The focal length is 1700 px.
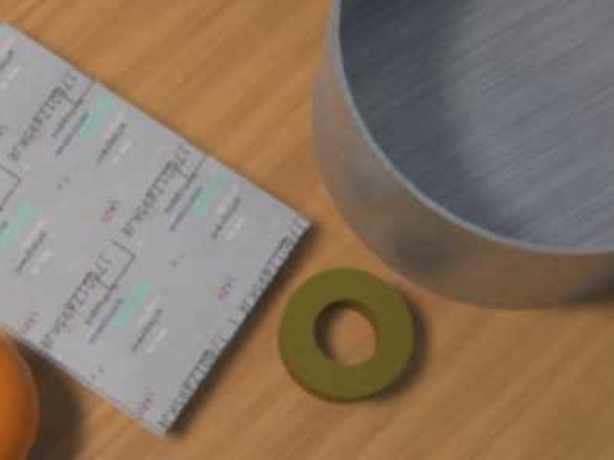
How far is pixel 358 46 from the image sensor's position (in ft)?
2.842

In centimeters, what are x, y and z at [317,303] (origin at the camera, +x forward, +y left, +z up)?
(81.1, -0.5, -3.5)

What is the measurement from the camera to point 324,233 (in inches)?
33.13

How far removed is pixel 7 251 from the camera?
805 millimetres

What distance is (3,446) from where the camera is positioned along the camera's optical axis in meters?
0.735

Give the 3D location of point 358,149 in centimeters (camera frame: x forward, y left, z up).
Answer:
(75.3, -2.3, 3.5)

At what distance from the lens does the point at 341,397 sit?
31.62 inches

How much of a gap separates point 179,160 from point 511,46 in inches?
7.16

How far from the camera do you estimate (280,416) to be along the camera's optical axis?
814 millimetres

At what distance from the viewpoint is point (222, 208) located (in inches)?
32.35

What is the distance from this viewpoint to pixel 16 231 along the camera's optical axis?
808 mm
